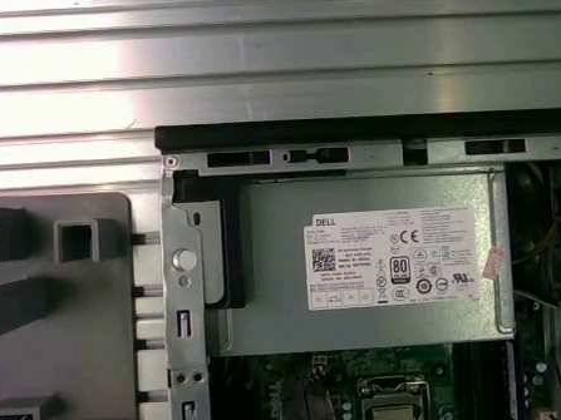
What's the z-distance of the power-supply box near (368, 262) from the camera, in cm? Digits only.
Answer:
22.2
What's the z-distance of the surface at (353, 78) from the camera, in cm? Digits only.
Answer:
38.4
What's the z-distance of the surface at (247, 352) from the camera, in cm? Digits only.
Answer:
22.0
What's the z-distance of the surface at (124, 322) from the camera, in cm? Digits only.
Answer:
36.9
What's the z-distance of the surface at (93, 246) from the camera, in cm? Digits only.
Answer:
33.0
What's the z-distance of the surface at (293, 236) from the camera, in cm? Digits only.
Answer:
22.1
